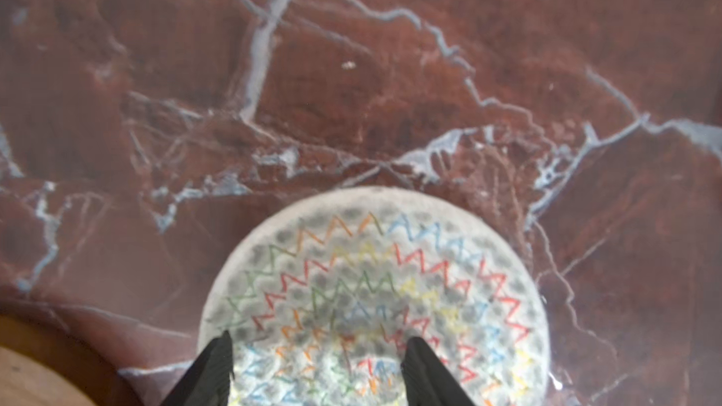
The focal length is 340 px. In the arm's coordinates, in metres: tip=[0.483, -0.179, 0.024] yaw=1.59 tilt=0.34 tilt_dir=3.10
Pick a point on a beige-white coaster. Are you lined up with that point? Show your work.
Beige-white coaster: pixel (374, 297)
Where the gripper would land: (314, 350)
Error right in the image: about 0.016 m
Error up in the image: about 0.016 m
Image right, in the arm's axes = (cos(yaw), sin(yaw)) = (cos(1.59), sin(1.59)) = (-0.019, 1.000)
Image up, in the arm's axes = (-sin(yaw), cos(yaw)) = (-1.000, -0.019)
Move = error right * image right + error up * image up = 0.016 * (-0.019, 1.000) + 0.016 * (-1.000, -0.019) = (-0.016, 0.016) m
Target = tip + move = (0.483, -0.179) + (-0.016, 0.016) = (0.467, -0.163) m
Distance to move = sqrt((-0.016)^2 + 0.016^2) = 0.023 m
Lined up (within 0.02 m)? 0.023 >= 0.02, so no
